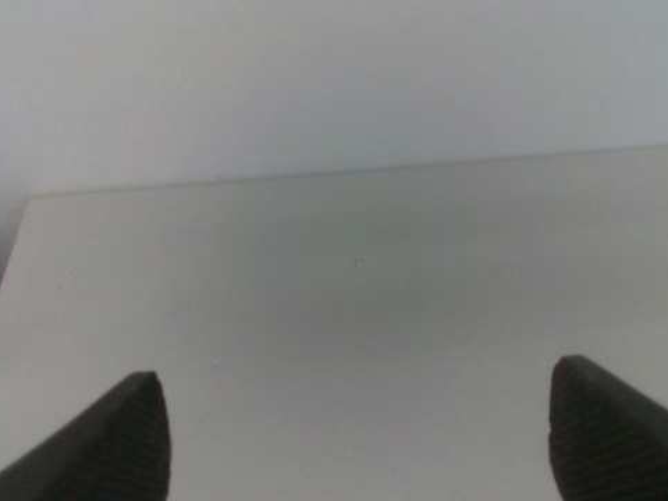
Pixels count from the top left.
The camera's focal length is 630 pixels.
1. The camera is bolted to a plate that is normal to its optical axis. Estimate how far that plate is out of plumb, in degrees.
44
